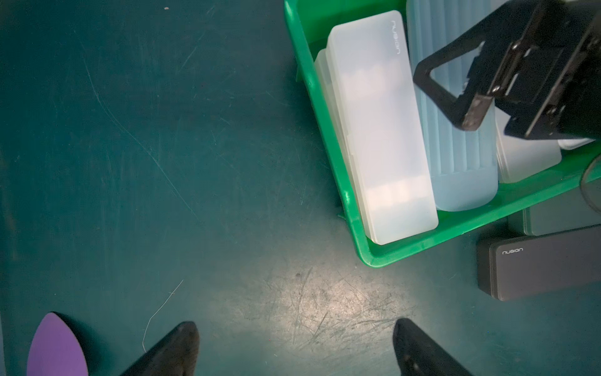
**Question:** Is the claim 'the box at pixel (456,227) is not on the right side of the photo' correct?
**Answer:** no

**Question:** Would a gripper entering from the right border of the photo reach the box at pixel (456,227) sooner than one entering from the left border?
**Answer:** yes

